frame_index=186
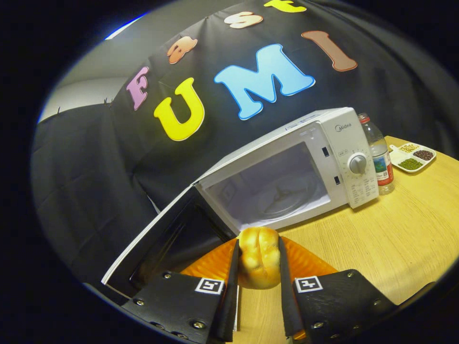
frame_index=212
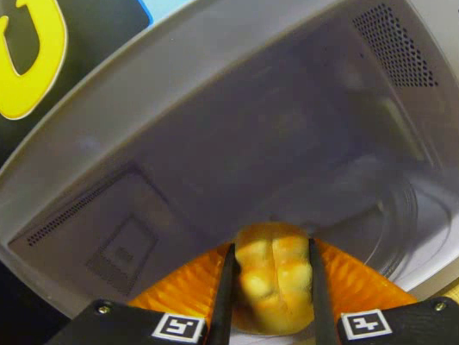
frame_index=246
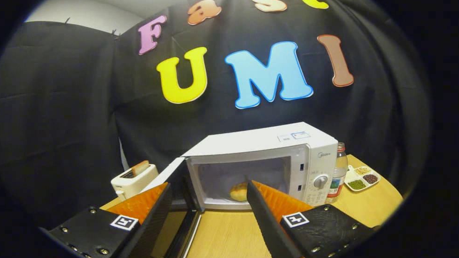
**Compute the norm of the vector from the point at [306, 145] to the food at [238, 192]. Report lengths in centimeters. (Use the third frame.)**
23.6cm

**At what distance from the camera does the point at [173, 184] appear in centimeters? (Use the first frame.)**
87.5cm

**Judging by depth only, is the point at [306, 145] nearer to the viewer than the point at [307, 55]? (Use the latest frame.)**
Yes

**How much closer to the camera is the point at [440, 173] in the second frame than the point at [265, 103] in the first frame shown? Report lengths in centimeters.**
38.9cm

